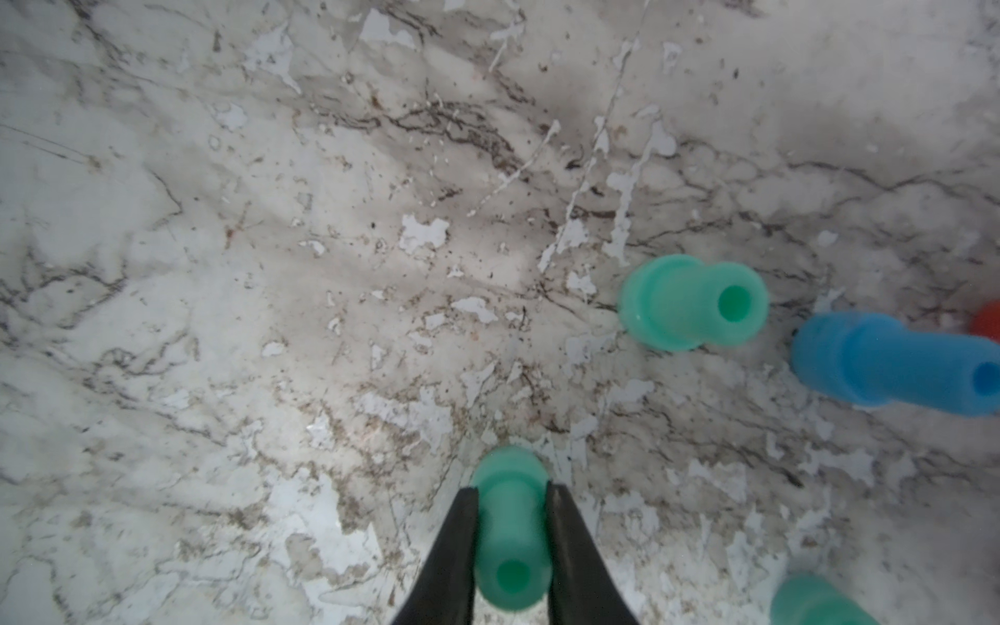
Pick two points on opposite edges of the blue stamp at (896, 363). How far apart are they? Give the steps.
Real size ≈ 2.0 cm
Endpoints: (893, 400), (900, 322)
Size in the image = √((900 − 893)² + (400 − 322)²) = 78 px
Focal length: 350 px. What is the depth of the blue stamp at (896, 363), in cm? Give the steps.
Depth = focal length × real size / size in the image = 350 × 2.0 / 78 = 9.0 cm
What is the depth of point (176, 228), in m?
0.108
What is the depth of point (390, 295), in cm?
11.1
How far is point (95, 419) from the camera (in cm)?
11.0
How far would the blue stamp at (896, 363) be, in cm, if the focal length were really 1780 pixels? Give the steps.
Depth = focal length × real size / size in the image = 1780 × 2.0 / 78 = 45.6 cm
